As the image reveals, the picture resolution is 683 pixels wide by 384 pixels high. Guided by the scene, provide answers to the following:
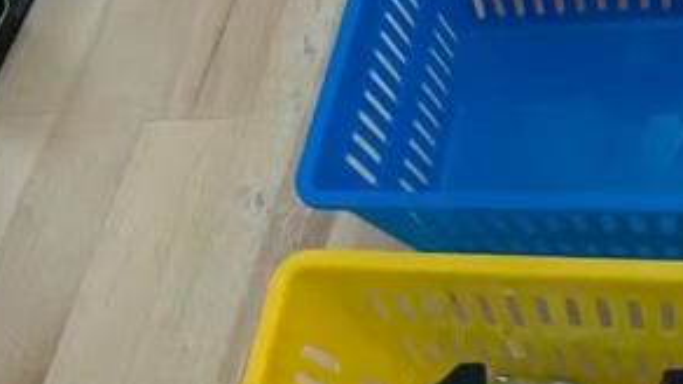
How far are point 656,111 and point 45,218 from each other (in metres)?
0.224

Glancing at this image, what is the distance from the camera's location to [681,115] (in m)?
0.218

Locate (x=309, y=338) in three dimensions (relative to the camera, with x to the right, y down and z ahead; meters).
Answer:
(-0.007, 0.035, 0.184)

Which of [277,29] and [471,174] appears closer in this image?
[471,174]

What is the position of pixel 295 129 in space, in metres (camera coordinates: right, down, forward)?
(-0.015, -0.021, 0.280)

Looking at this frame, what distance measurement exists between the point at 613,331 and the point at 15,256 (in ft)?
0.748

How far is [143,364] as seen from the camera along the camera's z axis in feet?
0.840

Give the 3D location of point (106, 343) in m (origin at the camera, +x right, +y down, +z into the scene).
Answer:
(-0.076, 0.051, 0.267)

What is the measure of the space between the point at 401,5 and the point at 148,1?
0.518ft

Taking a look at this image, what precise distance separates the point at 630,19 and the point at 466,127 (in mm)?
64

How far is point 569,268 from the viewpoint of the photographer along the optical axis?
0.500 ft

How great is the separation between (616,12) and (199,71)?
161 mm

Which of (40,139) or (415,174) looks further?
(40,139)

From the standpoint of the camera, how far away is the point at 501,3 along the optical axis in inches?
9.87

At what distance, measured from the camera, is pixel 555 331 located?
171mm

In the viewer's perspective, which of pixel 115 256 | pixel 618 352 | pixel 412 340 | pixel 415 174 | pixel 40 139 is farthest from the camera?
pixel 40 139

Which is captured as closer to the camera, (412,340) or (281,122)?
(412,340)

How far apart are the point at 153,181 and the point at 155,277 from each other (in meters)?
0.040

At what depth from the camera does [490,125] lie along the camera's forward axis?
24.5cm

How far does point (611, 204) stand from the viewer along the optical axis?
6.15 inches

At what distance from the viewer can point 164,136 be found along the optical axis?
0.304 metres

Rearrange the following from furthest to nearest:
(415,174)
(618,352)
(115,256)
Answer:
(115,256) > (415,174) > (618,352)

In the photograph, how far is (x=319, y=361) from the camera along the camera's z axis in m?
0.186
